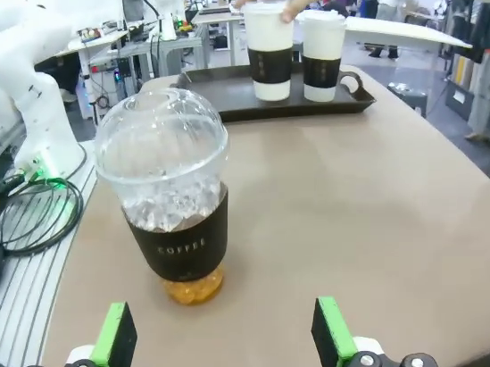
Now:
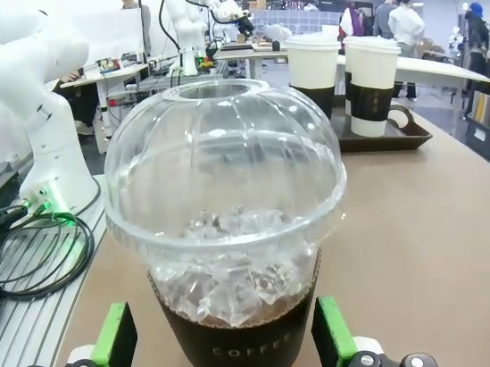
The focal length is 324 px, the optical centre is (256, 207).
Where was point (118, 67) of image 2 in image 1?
[99, 35]
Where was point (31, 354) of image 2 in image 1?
[34, 298]
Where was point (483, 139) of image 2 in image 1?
[462, 101]
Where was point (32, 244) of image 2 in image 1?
[29, 207]
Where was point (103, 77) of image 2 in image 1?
[84, 46]
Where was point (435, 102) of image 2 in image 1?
[416, 62]
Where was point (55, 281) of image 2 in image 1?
[51, 237]
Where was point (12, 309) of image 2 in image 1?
[16, 264]
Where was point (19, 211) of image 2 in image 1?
[16, 179]
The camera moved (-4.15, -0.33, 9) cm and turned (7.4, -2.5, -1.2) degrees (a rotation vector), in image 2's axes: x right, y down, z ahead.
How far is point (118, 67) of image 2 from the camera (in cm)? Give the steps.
In image 1: (99, 35)
Lens distortion: too large to triangulate
Depth ≈ 198.6 cm
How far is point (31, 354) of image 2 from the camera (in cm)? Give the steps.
In image 1: (34, 298)
Lens distortion: too large to triangulate
Depth ≈ 34.1 cm
